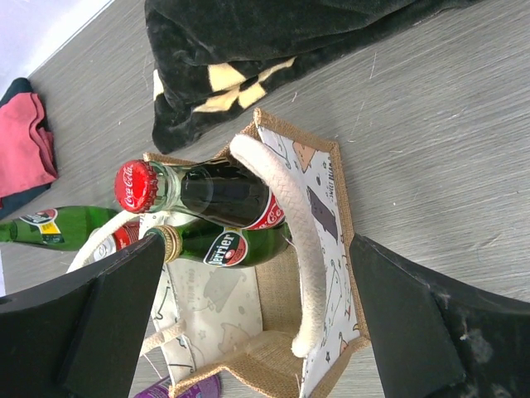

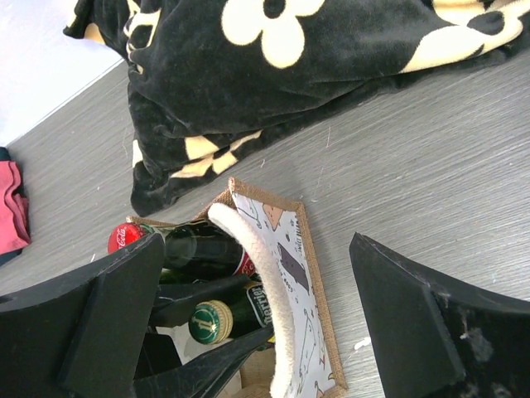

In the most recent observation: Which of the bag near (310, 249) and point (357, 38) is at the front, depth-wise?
point (357, 38)
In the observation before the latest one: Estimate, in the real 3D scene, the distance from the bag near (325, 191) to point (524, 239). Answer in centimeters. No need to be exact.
approx. 17 cm
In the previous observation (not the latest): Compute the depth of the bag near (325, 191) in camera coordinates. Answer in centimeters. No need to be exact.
approx. 31 cm
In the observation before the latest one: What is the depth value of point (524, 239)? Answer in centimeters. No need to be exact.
approx. 28 cm
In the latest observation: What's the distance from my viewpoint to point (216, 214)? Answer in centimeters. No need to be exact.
approx. 19 cm
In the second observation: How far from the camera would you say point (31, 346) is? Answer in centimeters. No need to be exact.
approx. 7 cm
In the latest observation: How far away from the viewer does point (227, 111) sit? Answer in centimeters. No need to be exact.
approx. 37 cm
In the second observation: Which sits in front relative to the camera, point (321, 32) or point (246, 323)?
point (246, 323)
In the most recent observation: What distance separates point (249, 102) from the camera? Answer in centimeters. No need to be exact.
approx. 36 cm
